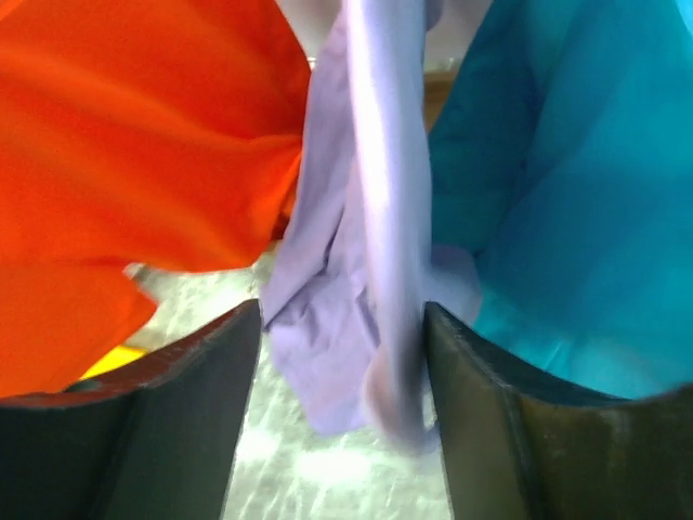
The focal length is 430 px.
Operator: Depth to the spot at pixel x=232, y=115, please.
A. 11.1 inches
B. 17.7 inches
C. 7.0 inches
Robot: B
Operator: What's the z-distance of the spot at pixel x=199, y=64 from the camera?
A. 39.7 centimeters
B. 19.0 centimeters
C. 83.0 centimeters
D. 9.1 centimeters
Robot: A
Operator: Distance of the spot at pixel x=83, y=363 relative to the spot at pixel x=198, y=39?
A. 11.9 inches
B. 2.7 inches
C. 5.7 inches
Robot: A
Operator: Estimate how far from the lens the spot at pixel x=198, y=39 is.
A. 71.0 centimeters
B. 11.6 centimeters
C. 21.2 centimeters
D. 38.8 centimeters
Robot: D
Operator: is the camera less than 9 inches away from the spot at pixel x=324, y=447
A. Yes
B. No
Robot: B
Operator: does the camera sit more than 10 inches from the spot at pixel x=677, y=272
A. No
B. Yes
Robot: A
